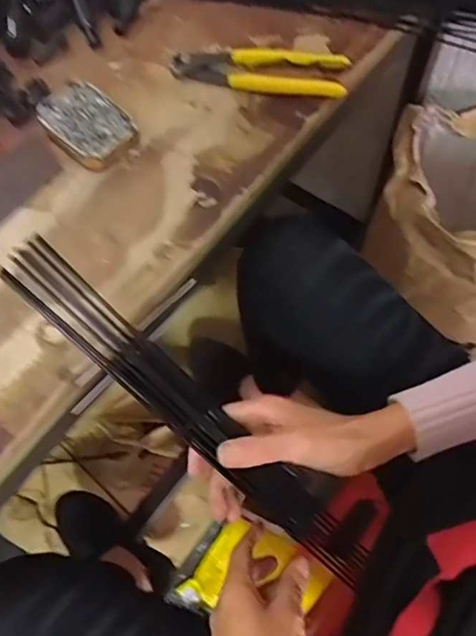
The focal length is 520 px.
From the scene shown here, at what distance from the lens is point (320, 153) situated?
101.1 centimetres

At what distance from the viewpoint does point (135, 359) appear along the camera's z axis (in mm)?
339

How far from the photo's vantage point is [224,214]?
1.435 feet

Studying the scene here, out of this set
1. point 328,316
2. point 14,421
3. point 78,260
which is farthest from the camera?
point 328,316

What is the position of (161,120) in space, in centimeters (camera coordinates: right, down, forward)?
(-7.1, -18.2, 48.0)

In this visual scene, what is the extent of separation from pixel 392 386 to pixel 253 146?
0.813ft

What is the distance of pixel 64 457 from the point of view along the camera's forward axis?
1031mm

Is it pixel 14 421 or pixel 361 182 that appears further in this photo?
pixel 361 182

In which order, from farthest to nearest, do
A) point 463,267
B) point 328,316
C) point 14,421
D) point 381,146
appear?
point 381,146 → point 463,267 → point 328,316 → point 14,421

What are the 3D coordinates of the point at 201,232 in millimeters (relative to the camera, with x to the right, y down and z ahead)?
(-30, -71, 429)

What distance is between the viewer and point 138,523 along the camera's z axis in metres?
0.868

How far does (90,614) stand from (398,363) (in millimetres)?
316

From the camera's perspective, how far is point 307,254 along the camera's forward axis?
44.8 cm

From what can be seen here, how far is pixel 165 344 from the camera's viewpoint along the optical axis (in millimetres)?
1089

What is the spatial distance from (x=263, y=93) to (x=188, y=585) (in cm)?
85.5

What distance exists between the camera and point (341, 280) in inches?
17.74

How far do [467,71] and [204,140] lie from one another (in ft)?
1.372

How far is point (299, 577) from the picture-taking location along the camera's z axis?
40.5cm

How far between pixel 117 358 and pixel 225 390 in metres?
0.624

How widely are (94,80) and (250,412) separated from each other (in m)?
0.356

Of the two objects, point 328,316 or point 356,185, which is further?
point 356,185

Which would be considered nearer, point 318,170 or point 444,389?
point 444,389

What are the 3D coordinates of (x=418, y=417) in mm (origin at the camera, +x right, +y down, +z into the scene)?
(134, 74, 388)
